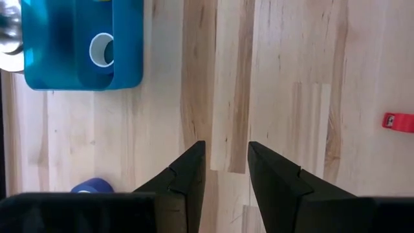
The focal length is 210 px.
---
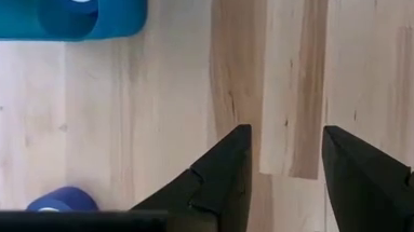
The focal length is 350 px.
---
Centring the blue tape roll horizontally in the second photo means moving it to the right.
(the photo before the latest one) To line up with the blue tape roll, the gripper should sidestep left.
